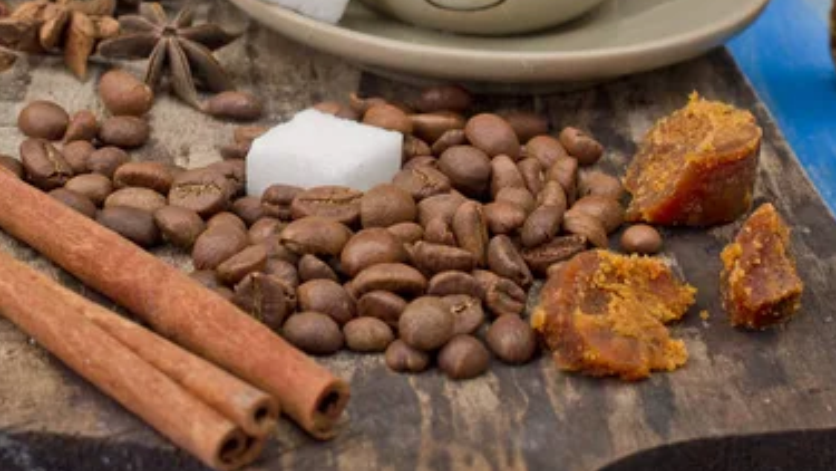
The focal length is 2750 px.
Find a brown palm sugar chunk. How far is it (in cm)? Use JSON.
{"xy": [614, 315], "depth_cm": 50.8}
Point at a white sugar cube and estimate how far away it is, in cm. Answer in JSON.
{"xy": [324, 155], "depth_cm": 55.3}
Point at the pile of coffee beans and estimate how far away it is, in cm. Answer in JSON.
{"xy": [357, 242], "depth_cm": 52.7}
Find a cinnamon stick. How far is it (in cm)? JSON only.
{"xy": [25, 300], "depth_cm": 50.4}
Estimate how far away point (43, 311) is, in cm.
50.1
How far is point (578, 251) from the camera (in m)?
0.533
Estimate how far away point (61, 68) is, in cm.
61.7
